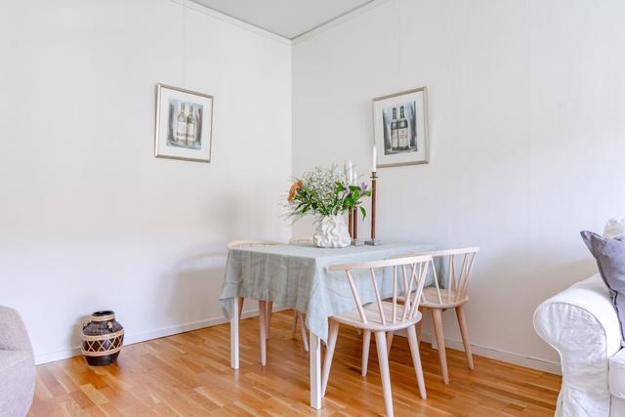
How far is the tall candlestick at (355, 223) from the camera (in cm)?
273.2
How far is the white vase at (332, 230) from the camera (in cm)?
251.2
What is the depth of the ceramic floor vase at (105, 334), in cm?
257.4
